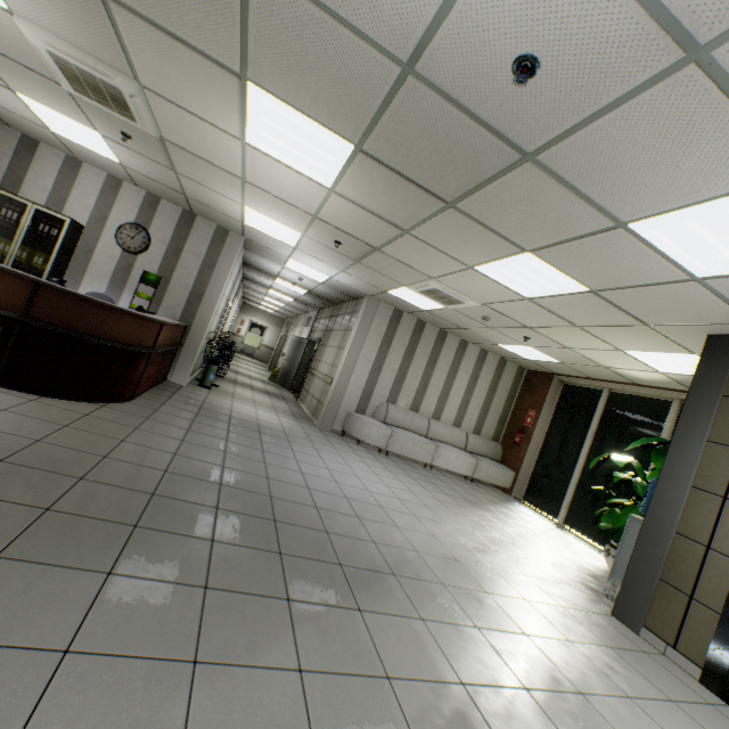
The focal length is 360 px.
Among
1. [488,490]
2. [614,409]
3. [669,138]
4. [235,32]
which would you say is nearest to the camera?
[669,138]

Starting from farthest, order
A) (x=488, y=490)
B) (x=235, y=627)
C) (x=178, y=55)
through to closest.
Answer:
(x=488, y=490), (x=178, y=55), (x=235, y=627)

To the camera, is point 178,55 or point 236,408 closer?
point 178,55

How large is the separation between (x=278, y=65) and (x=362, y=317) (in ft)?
19.8

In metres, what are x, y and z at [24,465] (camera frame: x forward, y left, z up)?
(2.61, 2.43, -0.72)

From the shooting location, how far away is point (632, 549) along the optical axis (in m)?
4.00

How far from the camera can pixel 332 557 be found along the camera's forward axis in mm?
2951

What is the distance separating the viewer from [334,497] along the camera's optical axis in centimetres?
434

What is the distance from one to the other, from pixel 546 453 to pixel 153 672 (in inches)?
358

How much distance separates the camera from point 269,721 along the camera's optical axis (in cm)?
149

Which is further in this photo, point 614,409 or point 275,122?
point 614,409

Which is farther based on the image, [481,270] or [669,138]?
[481,270]

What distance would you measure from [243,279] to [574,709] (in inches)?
531

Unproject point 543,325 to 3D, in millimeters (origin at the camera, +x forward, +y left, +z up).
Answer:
(5914, -2911, 638)

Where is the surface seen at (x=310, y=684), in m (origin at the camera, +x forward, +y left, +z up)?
(1.73, 0.26, -1.52)

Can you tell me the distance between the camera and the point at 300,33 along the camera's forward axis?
2.25 metres

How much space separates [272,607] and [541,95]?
3.32 metres

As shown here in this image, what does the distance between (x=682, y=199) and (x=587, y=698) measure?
3.35 m

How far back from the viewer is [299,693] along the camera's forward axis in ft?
5.46

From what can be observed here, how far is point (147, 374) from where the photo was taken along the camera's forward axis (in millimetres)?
5449

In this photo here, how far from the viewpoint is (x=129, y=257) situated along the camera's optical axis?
22.8ft

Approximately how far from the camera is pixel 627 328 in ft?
15.7

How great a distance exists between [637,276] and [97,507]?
4.87 metres
